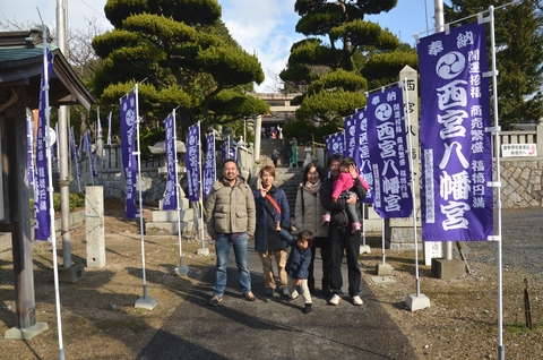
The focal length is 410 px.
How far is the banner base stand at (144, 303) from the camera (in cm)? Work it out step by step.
Endpoints: (134, 303), (156, 303)
Physical size ≈ 29.5 cm
Size in pixels = 156 − 134 = 22 px
Depth = focal length × physical size ÷ size in pixels = 410 × 29.5 ÷ 22 = 549.8 cm
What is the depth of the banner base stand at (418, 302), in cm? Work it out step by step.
Endpoints: (405, 302), (430, 302)
Physical size ≈ 30.7 cm
Size in pixels = 430 − 405 = 25 px
Depth = focal length × physical size ÷ size in pixels = 410 × 30.7 ÷ 25 = 503.5 cm
